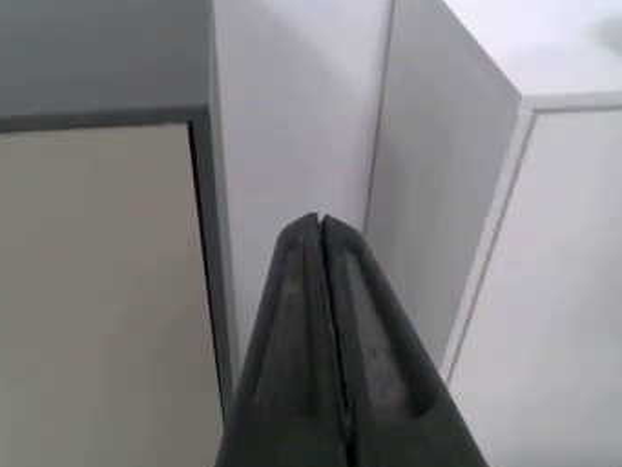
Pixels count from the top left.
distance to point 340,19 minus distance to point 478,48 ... 190 mm
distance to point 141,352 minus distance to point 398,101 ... -141 mm
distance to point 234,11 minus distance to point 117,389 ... 99 mm
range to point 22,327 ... 411 mm
